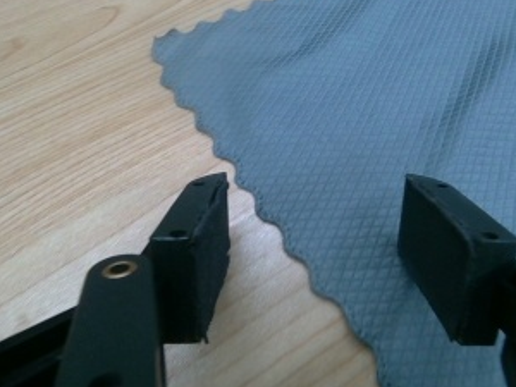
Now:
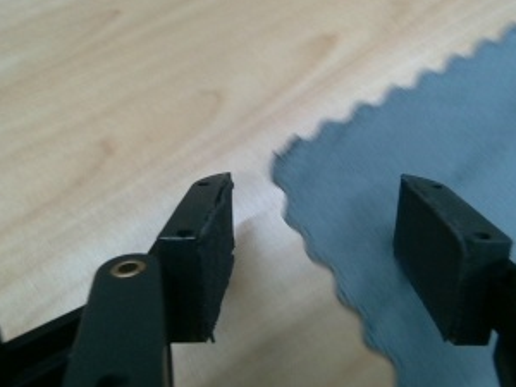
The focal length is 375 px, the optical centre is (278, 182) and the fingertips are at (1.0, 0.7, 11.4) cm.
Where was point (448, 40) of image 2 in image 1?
out of view
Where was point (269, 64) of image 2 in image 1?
out of view
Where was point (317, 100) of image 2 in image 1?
[200, 12]
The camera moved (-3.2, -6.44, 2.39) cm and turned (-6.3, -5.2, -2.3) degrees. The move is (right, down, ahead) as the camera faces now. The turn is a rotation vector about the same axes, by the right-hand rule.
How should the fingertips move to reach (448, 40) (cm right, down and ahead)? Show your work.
Match in image 1: out of view, so can't triangulate
Depth ≈ 14.1 cm
Right of the camera = (x - centre x) * depth / focal length = (448 - 278) * 14.1 / 375 = 6.4 cm
Down from the camera = (y - centre y) * depth / focal length = (40 - 182) * 14.1 / 375 = -5.3 cm
From the fingertips = (right, down, depth) - fingertips = (6.4, -5.3, 14.1) - (1.0, 0.7, 11.4) = (5.4, -6.0, 2.7) cm
If I closed now, would that point be between the fingertips? no
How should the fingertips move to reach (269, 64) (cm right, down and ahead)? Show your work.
Match in image 1: out of view, so can't triangulate
Depth ≈ 14.1 cm
Right of the camera = (x - centre x) * depth / focal length = (269 - 278) * 14.1 / 375 = -0.3 cm
Down from the camera = (y - centre y) * depth / focal length = (64 - 182) * 14.1 / 375 = -4.4 cm
From the fingertips = (right, down, depth) - fingertips = (-0.3, -4.4, 14.1) - (1.0, 0.7, 11.4) = (-1.3, -5.1, 2.7) cm
If I closed now, would that point be between the fingertips? no
